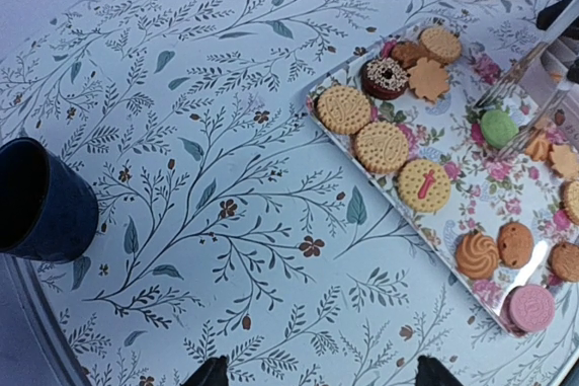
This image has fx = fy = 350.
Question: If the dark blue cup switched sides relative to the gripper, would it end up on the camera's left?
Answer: no

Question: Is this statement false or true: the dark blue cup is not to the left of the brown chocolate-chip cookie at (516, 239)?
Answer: false

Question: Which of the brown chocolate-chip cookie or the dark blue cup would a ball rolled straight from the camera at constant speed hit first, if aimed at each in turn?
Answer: the dark blue cup

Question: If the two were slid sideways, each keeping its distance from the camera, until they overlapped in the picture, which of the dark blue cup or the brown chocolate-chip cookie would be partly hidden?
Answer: the brown chocolate-chip cookie

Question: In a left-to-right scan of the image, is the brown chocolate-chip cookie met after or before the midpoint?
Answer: after

